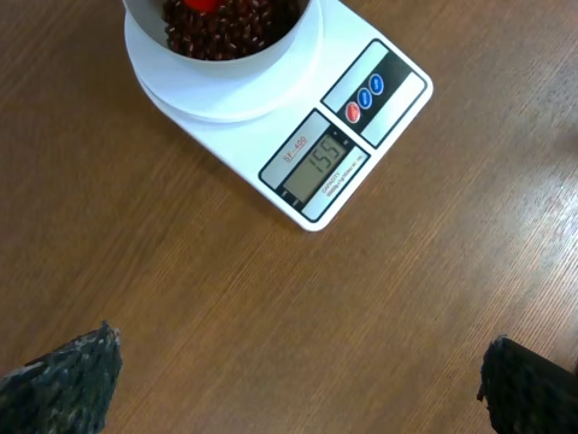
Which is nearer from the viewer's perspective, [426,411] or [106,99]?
[426,411]

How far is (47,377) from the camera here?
7.2cm

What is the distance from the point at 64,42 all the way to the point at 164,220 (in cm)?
17.2

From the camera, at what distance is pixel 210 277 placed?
0.985 ft

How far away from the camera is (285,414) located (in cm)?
28.6

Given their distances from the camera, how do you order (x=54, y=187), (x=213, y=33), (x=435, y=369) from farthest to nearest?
(x=54, y=187) → (x=435, y=369) → (x=213, y=33)

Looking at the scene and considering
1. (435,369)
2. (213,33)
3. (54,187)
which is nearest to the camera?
(213,33)

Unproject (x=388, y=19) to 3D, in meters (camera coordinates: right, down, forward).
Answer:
(0.083, -0.165, 0.322)

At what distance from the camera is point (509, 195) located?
30.1cm

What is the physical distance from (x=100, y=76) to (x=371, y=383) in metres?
0.32

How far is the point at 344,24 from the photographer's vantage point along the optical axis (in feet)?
0.98

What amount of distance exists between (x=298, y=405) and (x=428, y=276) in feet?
0.45

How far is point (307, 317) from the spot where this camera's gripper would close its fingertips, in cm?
20.4

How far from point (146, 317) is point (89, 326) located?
0.04 m

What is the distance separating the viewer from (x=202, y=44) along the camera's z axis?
10.60 inches

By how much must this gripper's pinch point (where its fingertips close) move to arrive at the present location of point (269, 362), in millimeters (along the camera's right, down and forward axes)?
(-18, 74, 196)

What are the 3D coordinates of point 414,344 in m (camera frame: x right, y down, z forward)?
(0.095, 0.096, 0.289)

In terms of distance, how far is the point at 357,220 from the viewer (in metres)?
0.30

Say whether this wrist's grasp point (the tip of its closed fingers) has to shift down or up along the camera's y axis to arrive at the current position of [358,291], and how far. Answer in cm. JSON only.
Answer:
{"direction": "down", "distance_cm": 2.2}

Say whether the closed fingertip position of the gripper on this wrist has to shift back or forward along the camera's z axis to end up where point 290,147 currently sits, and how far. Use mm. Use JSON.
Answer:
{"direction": "forward", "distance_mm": 194}

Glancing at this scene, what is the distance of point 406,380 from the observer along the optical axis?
28.6cm

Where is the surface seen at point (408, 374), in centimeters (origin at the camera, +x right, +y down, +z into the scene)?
(9.0, 11.7, 28.7)

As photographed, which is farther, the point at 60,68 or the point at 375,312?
the point at 60,68

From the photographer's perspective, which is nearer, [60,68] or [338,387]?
[338,387]

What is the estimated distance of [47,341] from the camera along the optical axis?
0.978 ft

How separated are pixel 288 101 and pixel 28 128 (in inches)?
8.29

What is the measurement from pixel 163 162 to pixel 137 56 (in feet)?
0.26
